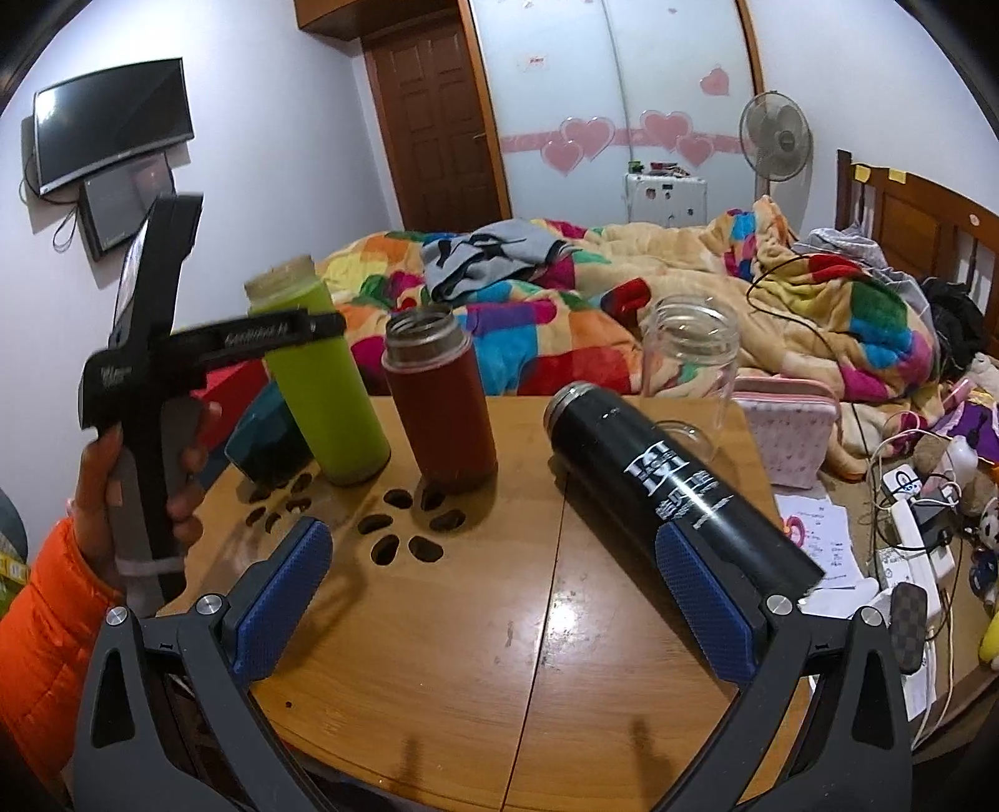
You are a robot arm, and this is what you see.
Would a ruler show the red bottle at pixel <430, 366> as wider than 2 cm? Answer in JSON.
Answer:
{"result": true}
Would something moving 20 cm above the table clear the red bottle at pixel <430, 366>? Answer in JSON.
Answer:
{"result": true}
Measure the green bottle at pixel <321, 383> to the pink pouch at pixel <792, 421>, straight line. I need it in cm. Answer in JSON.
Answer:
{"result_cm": 49.6}
